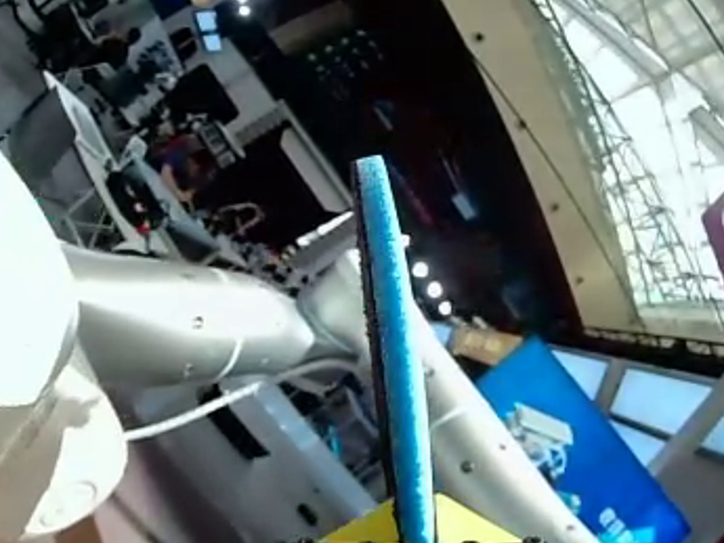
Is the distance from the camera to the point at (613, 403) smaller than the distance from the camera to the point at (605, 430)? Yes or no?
no
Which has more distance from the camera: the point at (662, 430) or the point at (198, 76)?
point at (198, 76)
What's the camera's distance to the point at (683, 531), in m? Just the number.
1.12
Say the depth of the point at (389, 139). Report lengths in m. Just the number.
5.37
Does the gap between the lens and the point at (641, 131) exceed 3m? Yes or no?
yes
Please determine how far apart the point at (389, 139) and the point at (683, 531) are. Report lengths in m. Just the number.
5.06
